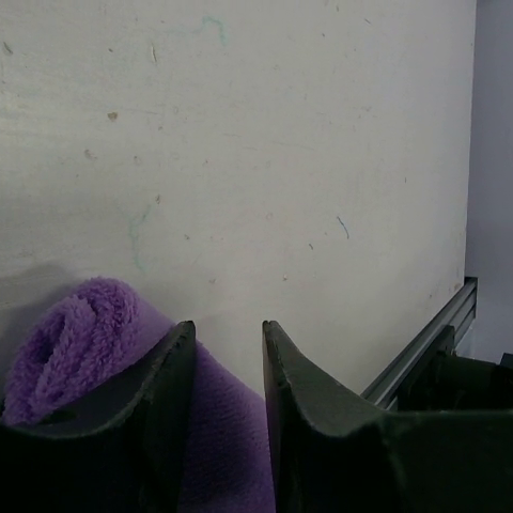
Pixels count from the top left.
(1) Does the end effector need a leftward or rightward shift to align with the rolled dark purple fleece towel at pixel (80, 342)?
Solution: Left, as far as I can tell.
